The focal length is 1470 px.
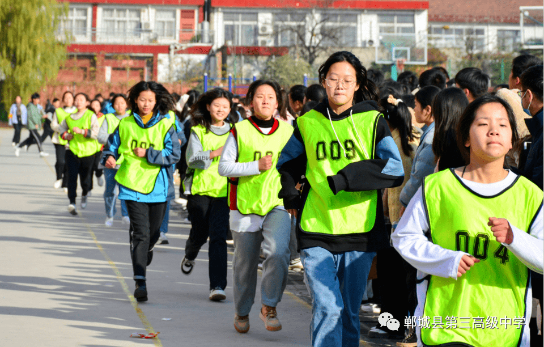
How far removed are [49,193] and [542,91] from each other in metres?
21.8

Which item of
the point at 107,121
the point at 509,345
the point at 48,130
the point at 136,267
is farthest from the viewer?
the point at 48,130

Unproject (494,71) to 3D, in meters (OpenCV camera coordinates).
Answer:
(8.86, -4.04, 58.50)

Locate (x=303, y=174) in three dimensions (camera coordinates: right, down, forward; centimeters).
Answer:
(19, 1, 892)

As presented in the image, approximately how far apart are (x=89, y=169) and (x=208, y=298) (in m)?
11.1

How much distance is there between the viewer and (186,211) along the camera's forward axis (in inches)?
1021

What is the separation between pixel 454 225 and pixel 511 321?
46 centimetres

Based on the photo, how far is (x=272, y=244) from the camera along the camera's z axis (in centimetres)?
1098

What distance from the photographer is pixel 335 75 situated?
8586 mm

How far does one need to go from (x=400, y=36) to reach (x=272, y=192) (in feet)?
198

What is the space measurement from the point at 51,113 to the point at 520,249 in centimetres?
4388

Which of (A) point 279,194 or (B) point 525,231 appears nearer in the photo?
(B) point 525,231

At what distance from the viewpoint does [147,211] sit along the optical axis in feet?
44.0

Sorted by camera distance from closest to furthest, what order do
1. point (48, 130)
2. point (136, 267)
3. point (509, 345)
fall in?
point (509, 345) < point (136, 267) < point (48, 130)

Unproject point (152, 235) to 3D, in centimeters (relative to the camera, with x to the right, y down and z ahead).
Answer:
(-111, 57, 1364)

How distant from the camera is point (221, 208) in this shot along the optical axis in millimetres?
13672

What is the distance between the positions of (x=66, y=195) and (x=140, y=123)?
15759 mm

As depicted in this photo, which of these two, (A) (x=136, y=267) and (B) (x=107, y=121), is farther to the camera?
(B) (x=107, y=121)

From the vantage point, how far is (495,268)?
19.8ft

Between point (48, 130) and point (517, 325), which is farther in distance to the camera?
point (48, 130)

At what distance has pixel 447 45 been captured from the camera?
77.4 metres

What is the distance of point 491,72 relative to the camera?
59.1 m

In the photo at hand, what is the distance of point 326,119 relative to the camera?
849 cm
